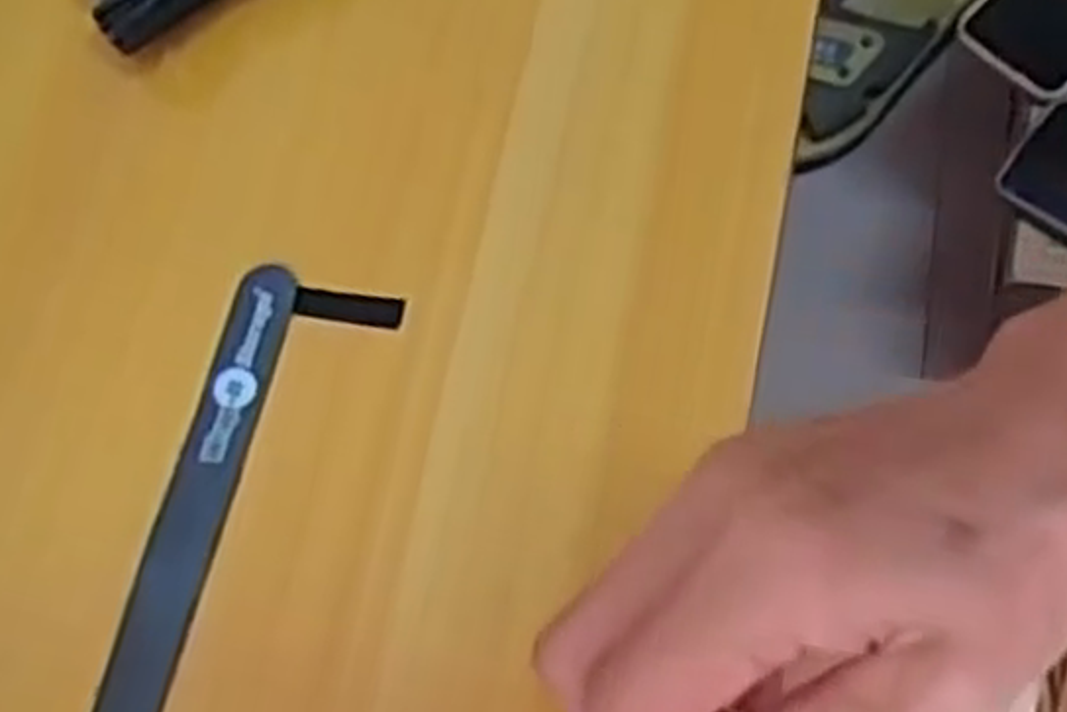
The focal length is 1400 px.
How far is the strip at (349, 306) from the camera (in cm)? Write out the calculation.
Opposite edges: (294, 302), (404, 315)
True size ≈ 3.5 cm
Apparent size = √((404 - 294)² + (315 - 302)²) = 111 px
Distance = focal length × true size / apparent size = 1400 × 3.5 / 111 = 44.1 cm
